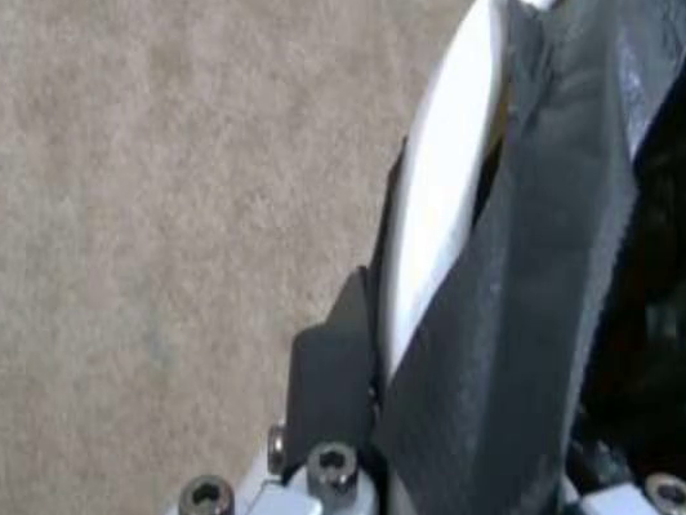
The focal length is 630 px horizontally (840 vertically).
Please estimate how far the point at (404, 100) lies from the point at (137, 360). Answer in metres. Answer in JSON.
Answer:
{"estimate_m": 0.484}
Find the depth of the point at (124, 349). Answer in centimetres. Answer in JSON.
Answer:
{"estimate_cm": 51.1}
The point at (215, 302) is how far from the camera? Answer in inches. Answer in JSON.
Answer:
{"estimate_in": 22.6}
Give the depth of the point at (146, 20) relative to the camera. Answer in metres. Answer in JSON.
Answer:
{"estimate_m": 0.691}
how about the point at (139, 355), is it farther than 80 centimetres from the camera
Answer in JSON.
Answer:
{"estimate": false}
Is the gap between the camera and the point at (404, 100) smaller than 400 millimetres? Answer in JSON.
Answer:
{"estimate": false}
